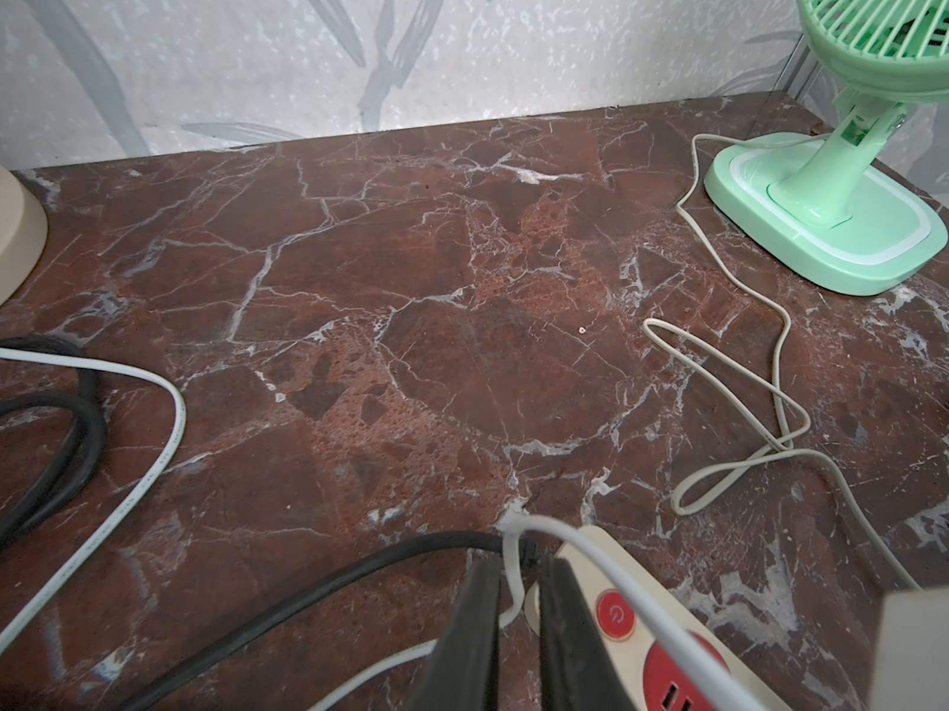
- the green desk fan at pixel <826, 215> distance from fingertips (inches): 16.1
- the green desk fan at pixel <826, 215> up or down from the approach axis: up
